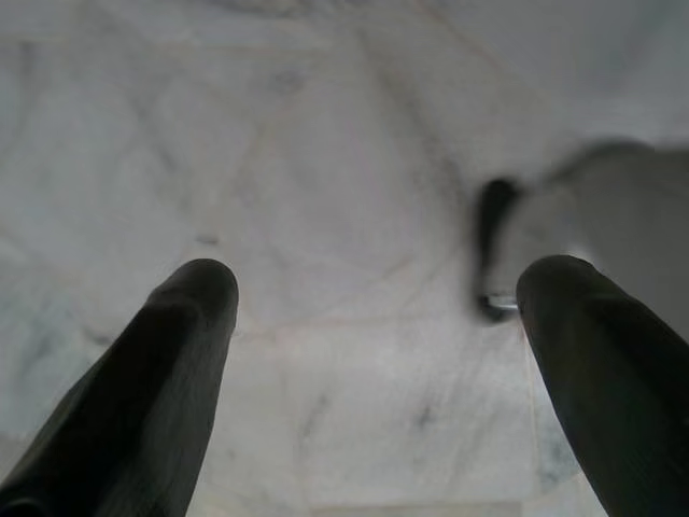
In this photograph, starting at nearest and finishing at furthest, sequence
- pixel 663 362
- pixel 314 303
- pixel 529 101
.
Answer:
1. pixel 663 362
2. pixel 529 101
3. pixel 314 303

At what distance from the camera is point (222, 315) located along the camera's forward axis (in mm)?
89

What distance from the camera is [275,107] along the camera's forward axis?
568mm

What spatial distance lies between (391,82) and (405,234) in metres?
0.192

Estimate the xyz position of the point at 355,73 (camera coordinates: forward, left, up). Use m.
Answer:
(0.549, -0.010, 0.230)

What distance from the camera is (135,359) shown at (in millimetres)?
65

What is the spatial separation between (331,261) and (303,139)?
0.542 feet

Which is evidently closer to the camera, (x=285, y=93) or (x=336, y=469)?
(x=285, y=93)

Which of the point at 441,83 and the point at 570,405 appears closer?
the point at 570,405

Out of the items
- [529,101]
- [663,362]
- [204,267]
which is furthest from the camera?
[529,101]

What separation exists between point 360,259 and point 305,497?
0.385m

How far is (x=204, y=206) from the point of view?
0.607 metres

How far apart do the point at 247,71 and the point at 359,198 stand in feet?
0.715

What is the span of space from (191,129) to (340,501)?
0.585 meters

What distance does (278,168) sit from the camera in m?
0.583

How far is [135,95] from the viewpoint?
0.588 meters

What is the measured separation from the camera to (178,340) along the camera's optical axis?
0.070 m

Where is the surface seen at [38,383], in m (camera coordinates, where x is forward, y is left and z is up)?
(0.695, 0.495, -0.202)

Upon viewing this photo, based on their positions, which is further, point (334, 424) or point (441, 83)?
point (334, 424)

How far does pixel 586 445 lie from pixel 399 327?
20.96 inches

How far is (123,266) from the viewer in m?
0.641

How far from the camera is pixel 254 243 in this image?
0.608 m

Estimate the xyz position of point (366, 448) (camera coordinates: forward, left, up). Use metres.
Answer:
(0.644, -0.027, -0.282)
